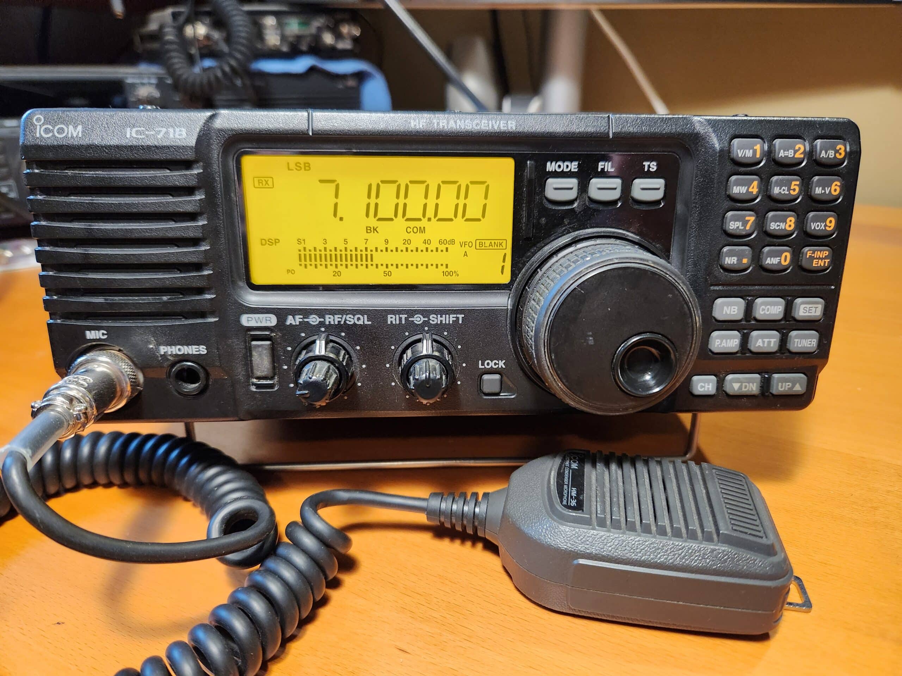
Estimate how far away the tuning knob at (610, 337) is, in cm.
17.4
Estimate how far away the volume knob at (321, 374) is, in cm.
17.3
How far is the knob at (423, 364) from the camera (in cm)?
17.4
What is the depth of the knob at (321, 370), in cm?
17.3
